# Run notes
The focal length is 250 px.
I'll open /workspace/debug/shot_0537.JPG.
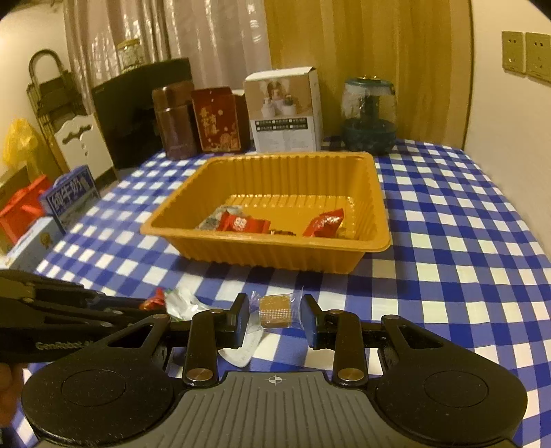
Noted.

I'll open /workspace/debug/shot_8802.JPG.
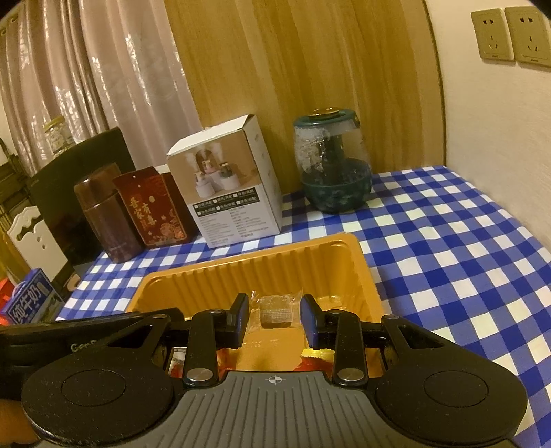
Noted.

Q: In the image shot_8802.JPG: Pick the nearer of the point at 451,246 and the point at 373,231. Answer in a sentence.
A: I'd say the point at 451,246.
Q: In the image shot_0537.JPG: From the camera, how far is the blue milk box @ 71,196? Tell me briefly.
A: Estimated at 71.8cm.
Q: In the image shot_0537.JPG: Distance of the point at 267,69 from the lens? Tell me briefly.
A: Estimated at 123.3cm.
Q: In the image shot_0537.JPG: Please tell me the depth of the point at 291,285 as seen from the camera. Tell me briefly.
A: 27.4cm.
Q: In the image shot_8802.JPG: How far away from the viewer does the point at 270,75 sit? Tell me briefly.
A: Somewhere near 40.6cm.
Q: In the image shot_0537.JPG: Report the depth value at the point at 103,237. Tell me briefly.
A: About 38.2cm from the camera.
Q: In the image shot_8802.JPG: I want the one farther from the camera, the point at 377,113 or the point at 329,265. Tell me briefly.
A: The point at 377,113.
